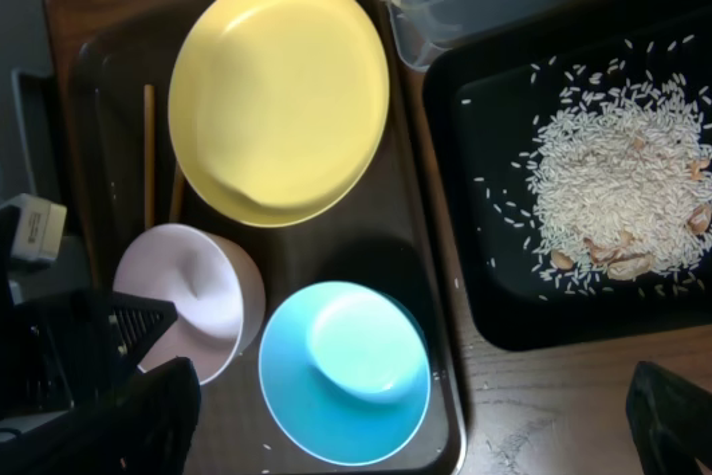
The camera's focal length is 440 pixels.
the yellow plate at 278,101 L-R distance from jaws: 10.3 cm to the left
the yellow plate at 278,101 forward offset from fingertips along the gripper's pointing direction: 27.9 cm
Cam-frame gripper up/down to face the yellow plate at 278,101: Up
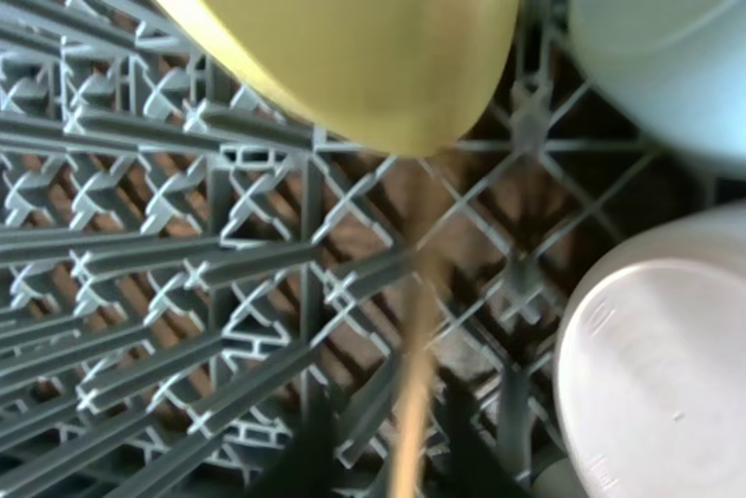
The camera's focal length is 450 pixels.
the plate at 359,56 L-R distance from jaws: 0.6 cm to the left
the chopstick at 416,374 forward offset from fingertips along the gripper's pointing direction: 9.4 cm
Cam-frame gripper up/down to face the plate at 359,56: Up
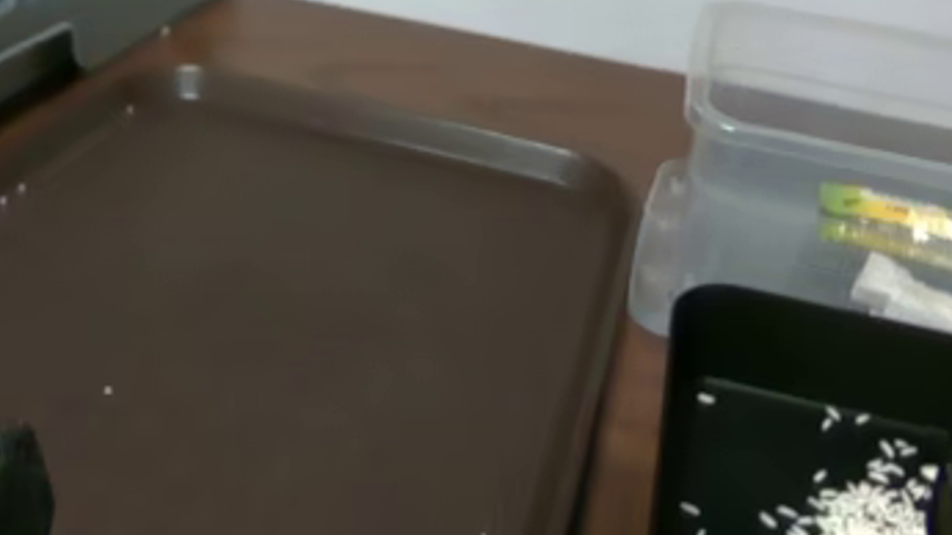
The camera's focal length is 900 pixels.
the black tray at 735,492 L-R distance from jaws: 8.9 cm to the right
the black tray at 735,492 forward offset from fingertips along the gripper's pointing direction: 16.7 cm
